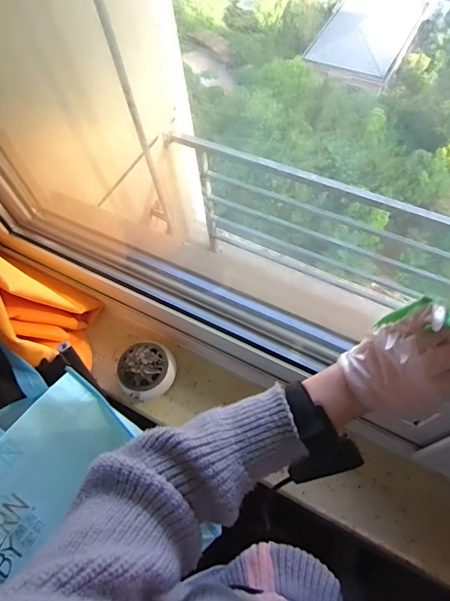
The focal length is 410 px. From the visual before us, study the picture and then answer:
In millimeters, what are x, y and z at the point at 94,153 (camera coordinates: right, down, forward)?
(-369, -417, 1157)

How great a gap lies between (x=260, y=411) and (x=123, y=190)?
1300 mm

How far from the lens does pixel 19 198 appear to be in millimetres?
705

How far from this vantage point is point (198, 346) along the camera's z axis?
0.692 m

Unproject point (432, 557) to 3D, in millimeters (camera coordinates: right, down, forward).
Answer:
(266, 329, 523)

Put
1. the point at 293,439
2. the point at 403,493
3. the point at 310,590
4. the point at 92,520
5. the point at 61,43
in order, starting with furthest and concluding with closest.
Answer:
the point at 61,43 → the point at 403,493 → the point at 310,590 → the point at 293,439 → the point at 92,520

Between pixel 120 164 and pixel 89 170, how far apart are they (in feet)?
0.475

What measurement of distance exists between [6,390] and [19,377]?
0.137 feet

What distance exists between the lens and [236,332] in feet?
2.257

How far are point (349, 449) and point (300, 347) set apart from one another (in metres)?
0.260

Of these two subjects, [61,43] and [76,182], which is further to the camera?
[76,182]

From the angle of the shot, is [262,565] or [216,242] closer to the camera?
[262,565]

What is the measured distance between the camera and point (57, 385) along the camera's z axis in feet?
1.703

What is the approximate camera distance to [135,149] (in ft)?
4.283

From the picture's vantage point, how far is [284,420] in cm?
36.8

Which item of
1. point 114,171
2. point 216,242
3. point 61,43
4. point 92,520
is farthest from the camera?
point 216,242

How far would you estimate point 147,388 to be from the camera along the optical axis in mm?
606

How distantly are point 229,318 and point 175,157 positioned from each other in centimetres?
105.9

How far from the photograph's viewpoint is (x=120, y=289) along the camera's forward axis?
0.740 meters

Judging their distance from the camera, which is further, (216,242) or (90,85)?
(216,242)

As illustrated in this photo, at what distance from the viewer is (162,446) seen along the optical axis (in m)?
0.361

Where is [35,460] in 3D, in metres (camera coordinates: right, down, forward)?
(-0.226, 0.190, 0.486)

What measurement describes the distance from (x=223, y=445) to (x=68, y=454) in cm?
25.9
